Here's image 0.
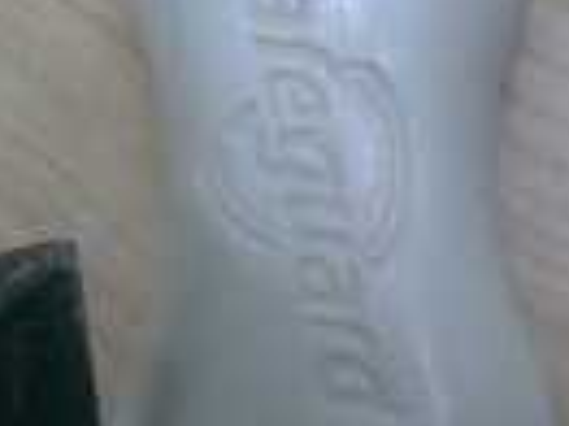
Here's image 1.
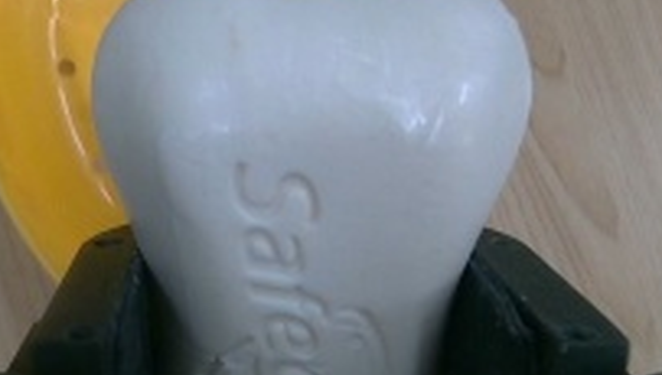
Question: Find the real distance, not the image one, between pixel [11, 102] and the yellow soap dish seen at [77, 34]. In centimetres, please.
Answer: 3.2

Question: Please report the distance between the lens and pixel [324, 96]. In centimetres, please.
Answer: 7.1

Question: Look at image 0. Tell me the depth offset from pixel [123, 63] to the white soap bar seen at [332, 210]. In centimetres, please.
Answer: -4.0

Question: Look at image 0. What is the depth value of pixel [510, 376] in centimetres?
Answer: 10.4

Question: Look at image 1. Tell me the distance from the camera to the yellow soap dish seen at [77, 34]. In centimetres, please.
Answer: 17.6

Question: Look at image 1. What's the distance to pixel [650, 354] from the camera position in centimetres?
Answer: 22.3

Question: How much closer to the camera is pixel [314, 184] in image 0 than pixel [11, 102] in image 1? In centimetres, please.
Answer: 4.9

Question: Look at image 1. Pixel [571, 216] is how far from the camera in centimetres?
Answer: 22.0

